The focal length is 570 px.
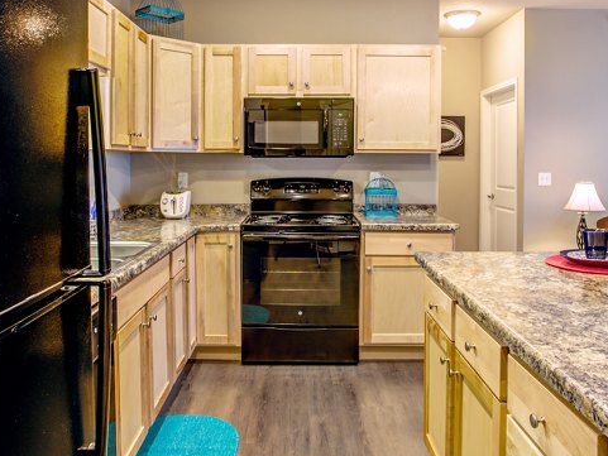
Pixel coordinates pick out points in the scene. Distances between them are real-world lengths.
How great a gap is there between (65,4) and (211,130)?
8.78 ft

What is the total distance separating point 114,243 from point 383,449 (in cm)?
161

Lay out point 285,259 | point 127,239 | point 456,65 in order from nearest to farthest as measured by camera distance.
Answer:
point 127,239
point 285,259
point 456,65

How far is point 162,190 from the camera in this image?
4.05 m

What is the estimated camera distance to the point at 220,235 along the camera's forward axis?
353 cm

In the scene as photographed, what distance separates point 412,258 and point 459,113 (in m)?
3.04

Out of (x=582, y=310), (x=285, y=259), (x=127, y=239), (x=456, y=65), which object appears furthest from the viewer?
(x=456, y=65)

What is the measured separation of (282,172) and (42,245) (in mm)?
3178

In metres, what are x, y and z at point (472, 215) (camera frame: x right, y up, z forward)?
(1.81, 0.14, 6.19)

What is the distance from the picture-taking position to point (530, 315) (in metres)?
1.36

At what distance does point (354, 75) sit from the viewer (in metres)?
3.76

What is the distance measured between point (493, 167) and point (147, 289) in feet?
14.5

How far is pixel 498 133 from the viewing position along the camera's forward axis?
18.7 ft

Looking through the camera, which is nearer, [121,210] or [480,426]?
[480,426]

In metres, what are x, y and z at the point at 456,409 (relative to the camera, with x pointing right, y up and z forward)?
(0.47, -0.56, 1.76)

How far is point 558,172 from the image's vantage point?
5.08 meters

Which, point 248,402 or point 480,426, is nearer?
point 480,426

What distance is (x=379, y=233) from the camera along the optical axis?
353 cm

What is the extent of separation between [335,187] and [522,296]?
2580mm

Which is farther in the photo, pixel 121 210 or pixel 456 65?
pixel 456 65

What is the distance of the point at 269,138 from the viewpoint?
12.3 ft

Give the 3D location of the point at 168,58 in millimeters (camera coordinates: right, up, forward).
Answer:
(-857, 1072, 3566)

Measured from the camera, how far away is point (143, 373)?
227 cm
